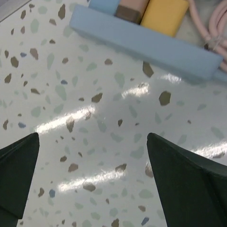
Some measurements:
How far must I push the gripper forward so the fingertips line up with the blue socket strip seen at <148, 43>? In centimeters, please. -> 10.3 centimeters
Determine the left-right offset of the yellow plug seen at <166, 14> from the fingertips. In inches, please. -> right 3.1 inches
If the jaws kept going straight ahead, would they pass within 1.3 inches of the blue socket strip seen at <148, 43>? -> no
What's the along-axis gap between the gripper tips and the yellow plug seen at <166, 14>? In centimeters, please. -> 13.2 centimeters
